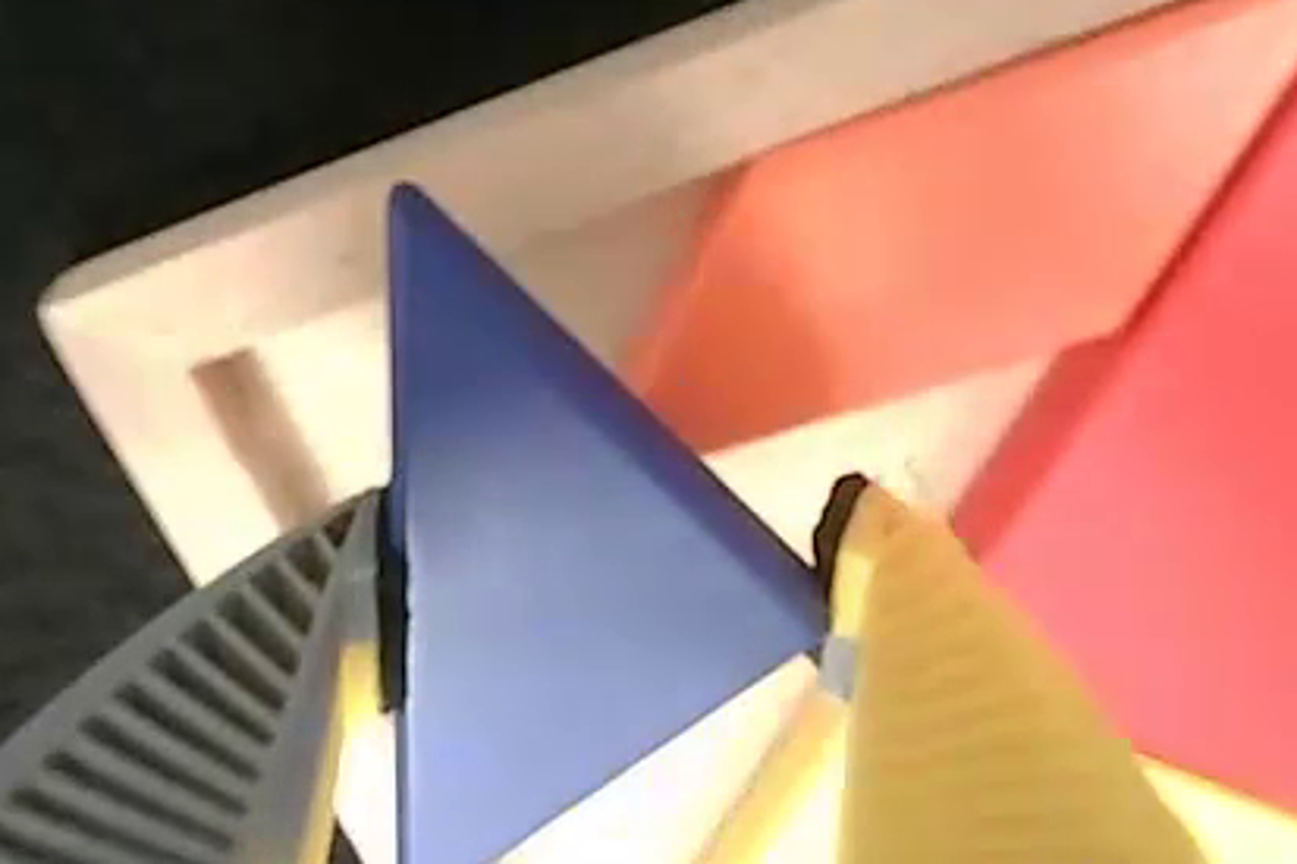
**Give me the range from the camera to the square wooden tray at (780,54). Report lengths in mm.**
112 mm

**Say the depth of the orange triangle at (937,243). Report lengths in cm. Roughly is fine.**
12 cm

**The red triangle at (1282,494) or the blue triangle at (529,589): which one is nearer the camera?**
the blue triangle

